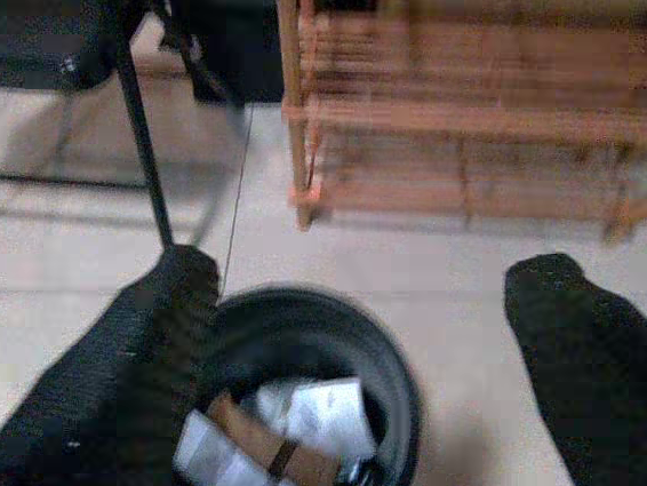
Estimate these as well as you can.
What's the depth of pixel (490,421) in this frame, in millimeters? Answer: ~624 millimeters
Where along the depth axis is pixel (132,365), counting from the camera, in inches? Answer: ~2.6 inches
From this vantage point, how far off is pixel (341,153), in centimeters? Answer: ~84.1 centimeters
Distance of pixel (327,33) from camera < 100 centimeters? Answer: Yes
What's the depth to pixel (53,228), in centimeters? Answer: ~82.8 centimeters
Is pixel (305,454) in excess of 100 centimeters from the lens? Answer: No
